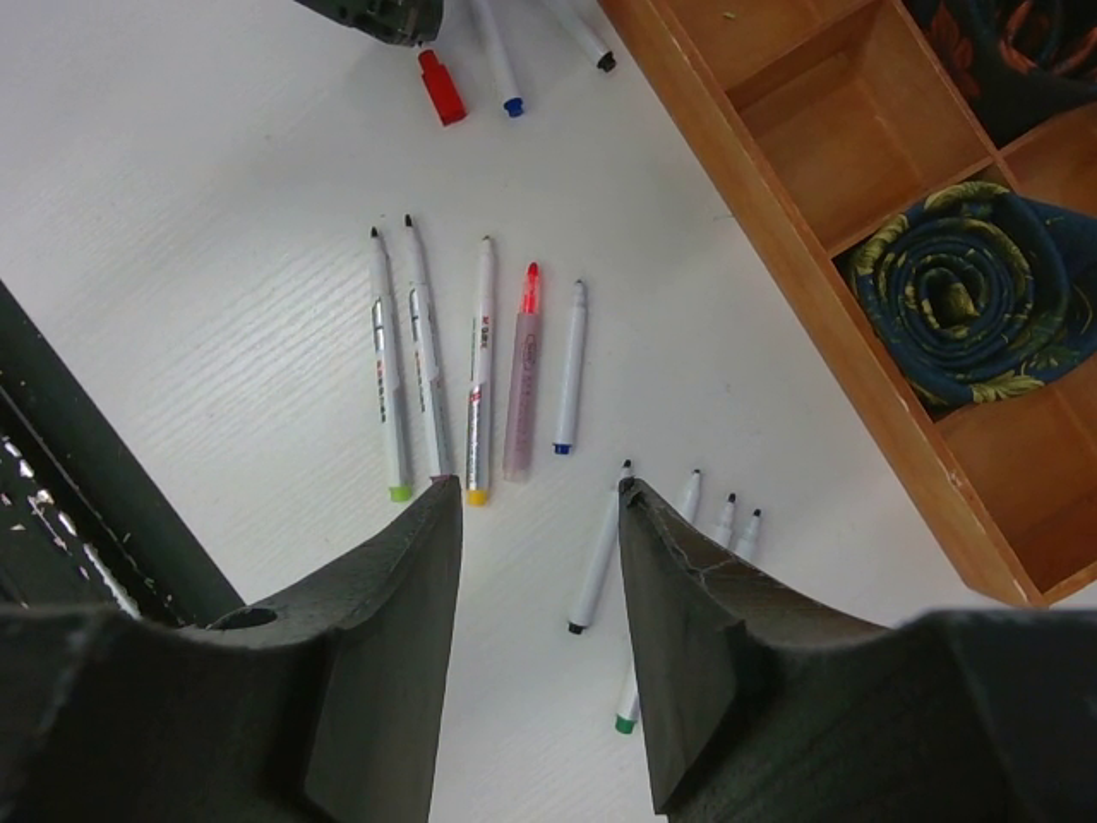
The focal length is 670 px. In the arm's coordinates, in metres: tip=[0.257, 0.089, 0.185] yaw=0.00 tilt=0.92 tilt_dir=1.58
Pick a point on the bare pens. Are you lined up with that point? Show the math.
Bare pens: pixel (482, 369)
Spot straight below the gripper: (547, 458)
Error right in the picture: about -0.030 m
Error up in the picture: about 0.042 m
Picture right, in the arm's axes = (cos(yaw), sin(yaw)) = (cos(0.00), sin(0.00)) = (1.000, 0.000)
Picture up, in the arm's axes = (-sin(yaw), cos(yaw)) = (0.000, 1.000)
Move = error right * picture right + error up * picture up = -0.030 * (1.000, 0.000) + 0.042 * (0.000, 1.000) = (-0.030, 0.042) m
Target = tip + move = (0.257, 0.089) + (-0.030, 0.042) = (0.227, 0.131) m
Length of the move = sqrt((-0.030)^2 + 0.042^2) = 0.052 m
Lined up (within 0.02 m)? 0.052 >= 0.02, so no
